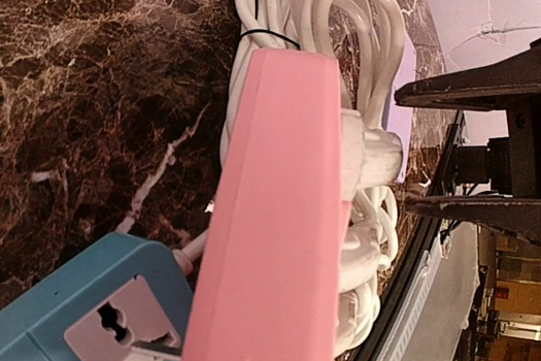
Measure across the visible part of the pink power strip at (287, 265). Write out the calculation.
Real span ≈ 2.8 cm
Edges: (205, 254), (338, 273)
Span in the image = √((338 − 205)² + (273 − 254)²) = 134 px
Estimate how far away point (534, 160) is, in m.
0.12
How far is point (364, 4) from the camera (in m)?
0.13
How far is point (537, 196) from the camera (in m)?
0.12
